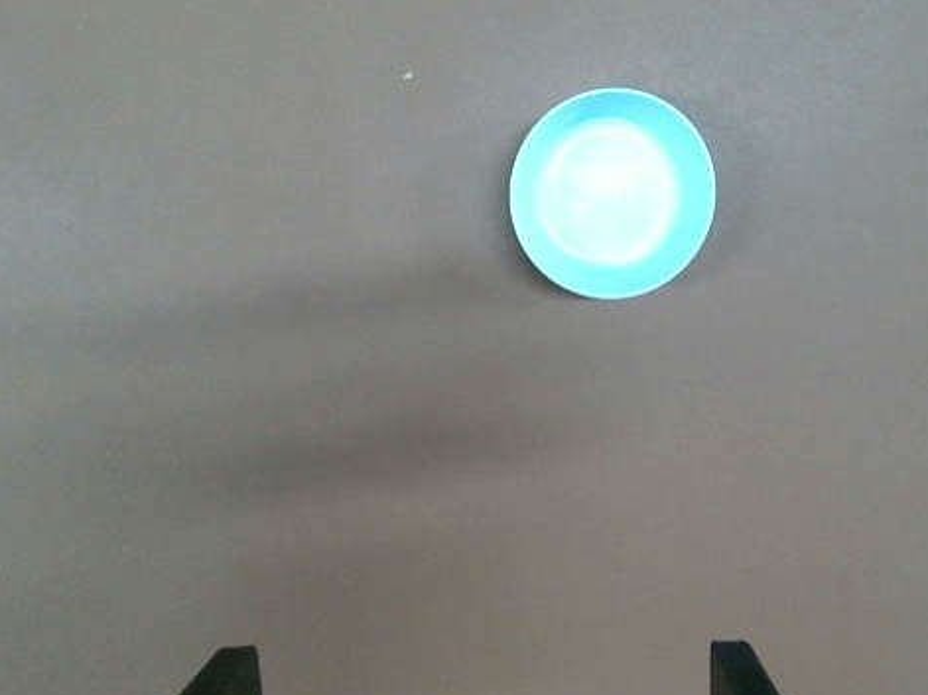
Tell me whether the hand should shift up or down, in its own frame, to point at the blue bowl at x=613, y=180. Up.
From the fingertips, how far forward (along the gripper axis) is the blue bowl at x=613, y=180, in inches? Around 13.1 inches.
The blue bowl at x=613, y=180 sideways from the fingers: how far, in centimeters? Right 6.2 centimeters.
